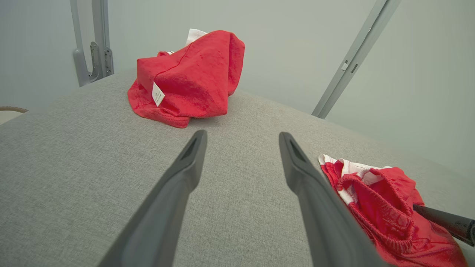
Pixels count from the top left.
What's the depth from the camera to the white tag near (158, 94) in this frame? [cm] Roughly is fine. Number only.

26

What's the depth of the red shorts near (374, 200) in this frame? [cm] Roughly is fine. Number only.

21

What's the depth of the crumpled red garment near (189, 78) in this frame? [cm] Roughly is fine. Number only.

26

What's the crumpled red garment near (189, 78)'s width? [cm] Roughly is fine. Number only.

16

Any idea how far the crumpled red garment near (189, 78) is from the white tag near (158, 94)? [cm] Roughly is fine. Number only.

5

